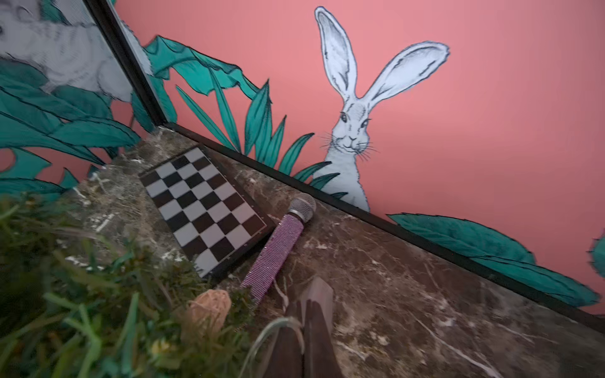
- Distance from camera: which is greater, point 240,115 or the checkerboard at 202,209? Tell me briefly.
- Of point 240,115 and the checkerboard at 202,209, the camera is farther from point 240,115.
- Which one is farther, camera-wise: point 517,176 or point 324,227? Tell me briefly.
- When point 517,176 and point 324,227 are compared by camera distance, the farther is point 324,227.
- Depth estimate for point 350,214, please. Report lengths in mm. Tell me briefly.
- Measured from the camera, point 350,214 is 447 mm away.
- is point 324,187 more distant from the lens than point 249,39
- yes
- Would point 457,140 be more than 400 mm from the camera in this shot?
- no
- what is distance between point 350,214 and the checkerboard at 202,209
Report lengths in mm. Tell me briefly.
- A straight line from point 350,214 to the checkerboard at 202,209 would be 292 mm long.
